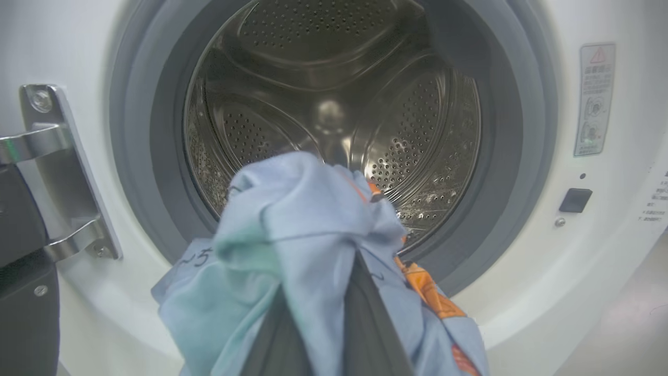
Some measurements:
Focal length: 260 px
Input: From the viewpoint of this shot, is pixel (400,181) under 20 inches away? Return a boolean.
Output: false
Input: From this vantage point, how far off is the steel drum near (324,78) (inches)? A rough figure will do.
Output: 20
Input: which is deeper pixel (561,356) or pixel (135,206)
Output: pixel (561,356)
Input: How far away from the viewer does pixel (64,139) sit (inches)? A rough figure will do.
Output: 7
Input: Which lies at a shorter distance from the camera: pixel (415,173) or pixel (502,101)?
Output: pixel (502,101)
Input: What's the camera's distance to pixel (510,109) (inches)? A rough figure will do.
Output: 7
